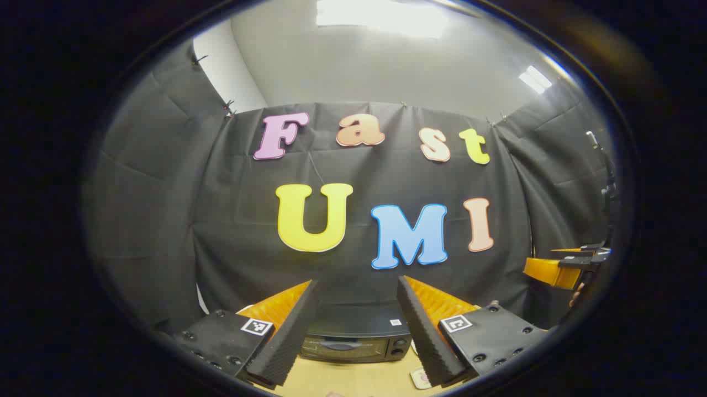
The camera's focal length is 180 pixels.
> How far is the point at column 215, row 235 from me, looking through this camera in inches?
roughly 26.6 inches
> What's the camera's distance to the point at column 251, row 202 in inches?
roughly 29.4 inches
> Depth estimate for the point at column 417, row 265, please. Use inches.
roughly 28.0 inches
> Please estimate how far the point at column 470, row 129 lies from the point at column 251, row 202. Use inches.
roughly 54.6 inches
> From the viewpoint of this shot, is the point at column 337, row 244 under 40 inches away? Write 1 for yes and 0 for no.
1
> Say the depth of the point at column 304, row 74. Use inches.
roughly 64.4 inches
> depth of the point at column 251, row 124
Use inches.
roughly 33.8 inches
